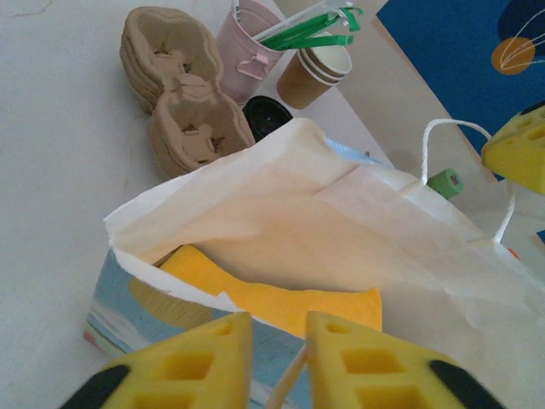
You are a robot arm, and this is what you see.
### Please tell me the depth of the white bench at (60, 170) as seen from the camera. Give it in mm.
341

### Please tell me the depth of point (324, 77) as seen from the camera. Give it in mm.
510

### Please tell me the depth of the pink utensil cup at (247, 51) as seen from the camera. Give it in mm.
437

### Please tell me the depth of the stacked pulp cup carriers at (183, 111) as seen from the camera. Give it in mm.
377

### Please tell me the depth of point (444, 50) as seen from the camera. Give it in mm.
627

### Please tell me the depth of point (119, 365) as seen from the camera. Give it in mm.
64

